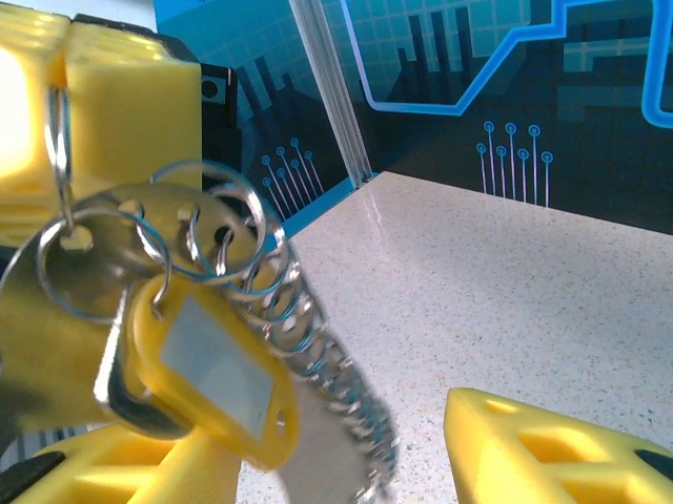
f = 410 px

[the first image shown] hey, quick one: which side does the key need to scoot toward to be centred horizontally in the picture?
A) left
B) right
B
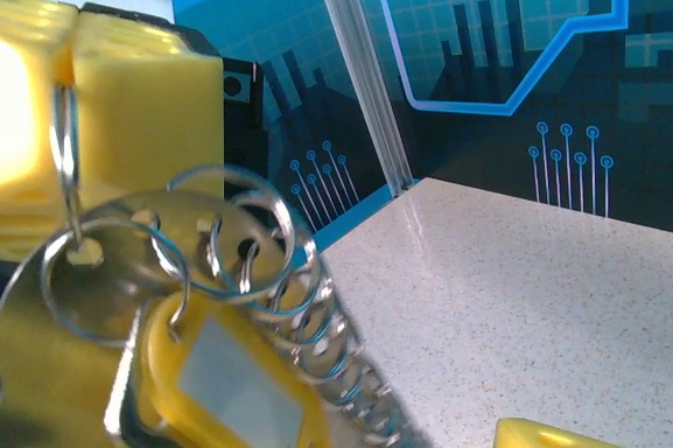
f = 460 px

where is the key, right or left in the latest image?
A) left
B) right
A
